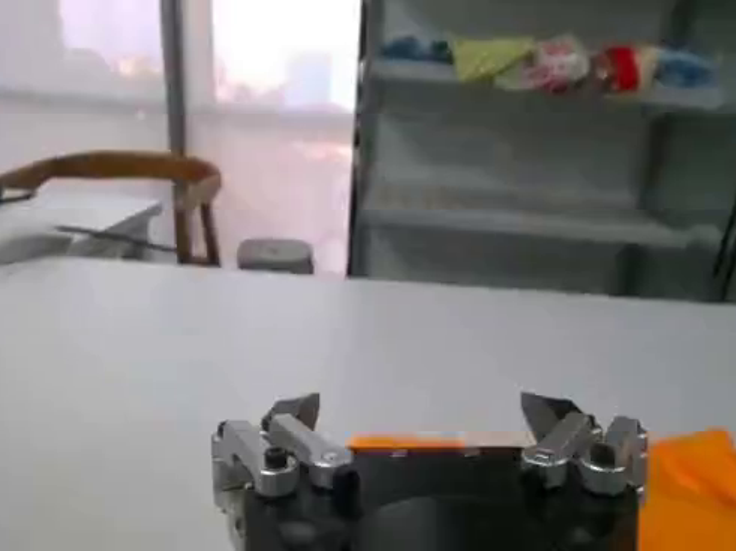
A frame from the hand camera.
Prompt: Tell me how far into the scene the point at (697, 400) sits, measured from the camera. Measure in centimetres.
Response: Somewhere near 41.0cm.

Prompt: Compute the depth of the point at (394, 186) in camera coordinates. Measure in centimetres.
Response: It's roughly 156.4cm from the lens.

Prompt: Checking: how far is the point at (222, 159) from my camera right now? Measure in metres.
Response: Maybe 1.888m.

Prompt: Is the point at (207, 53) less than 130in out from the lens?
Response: yes

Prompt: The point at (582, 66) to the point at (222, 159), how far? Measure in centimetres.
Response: It's about 129.1cm.

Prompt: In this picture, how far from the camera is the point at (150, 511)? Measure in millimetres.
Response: 276mm, roughly.

